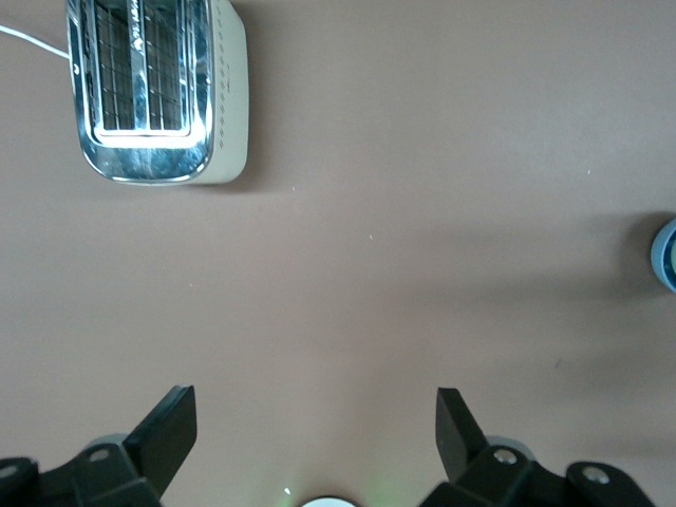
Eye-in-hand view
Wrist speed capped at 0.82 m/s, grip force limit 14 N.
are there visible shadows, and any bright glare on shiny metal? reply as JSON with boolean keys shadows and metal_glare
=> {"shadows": true, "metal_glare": true}
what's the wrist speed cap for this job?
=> 0.82 m/s
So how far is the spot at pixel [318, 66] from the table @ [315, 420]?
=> 56.7 cm
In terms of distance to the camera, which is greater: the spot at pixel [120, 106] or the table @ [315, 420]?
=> the table @ [315, 420]
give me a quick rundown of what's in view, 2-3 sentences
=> A toaster with a shiny metal top and pale sides sits at the top left on a plain greyish surface, with a white cord running off to the left. A round blue item is cut off at the right edge. Two black gripper fingers come in from the bottom, with part of a white rounded thing between them.
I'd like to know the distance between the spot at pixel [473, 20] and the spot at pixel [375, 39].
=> 14.1 cm
